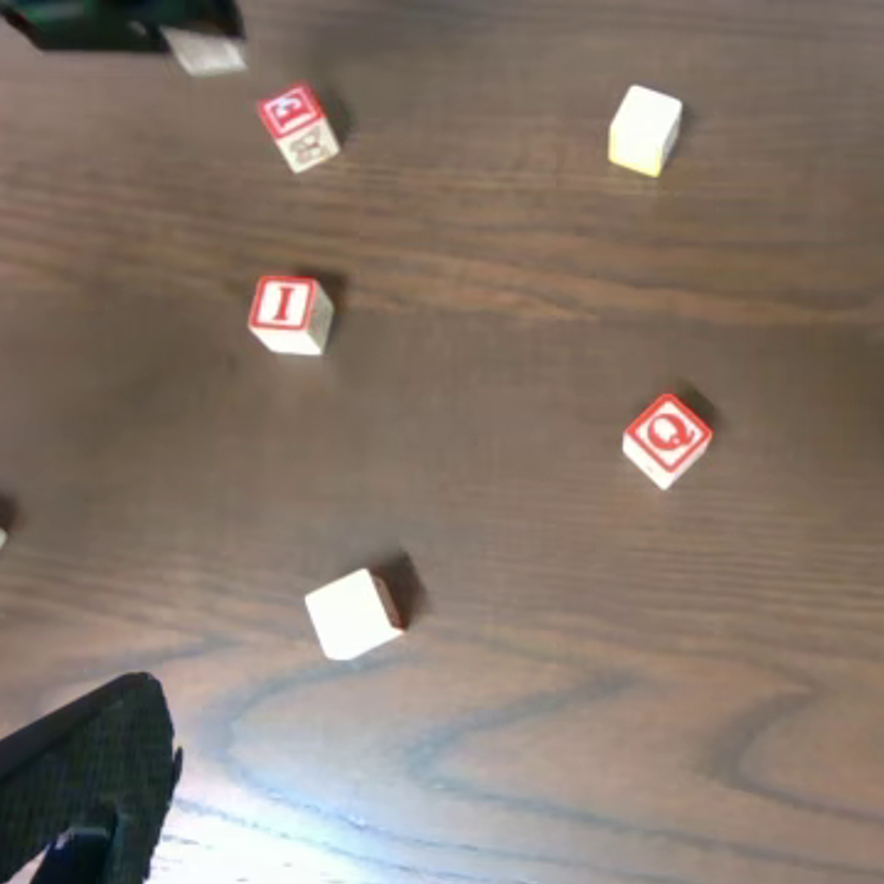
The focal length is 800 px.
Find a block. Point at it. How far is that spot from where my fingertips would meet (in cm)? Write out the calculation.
Where the fingertips would meet: at (547, 733), depth ≈ 9.5 cm
Block: at (668, 434), depth ≈ 37.3 cm
Ahead = object depth - fingertip depth = 37.3 - 9.5 = 27.8 cm
Right of the fingertips ≈ 5.6 cm
Down from the fingertips ≈ -3.7 cm
Total distance = √(ahead² + right² + down²) = √(27.8² + 5.6² + (-3.7)²) = 28.6 cm
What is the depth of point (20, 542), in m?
0.407
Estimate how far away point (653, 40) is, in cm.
47.5
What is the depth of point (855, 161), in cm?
44.3
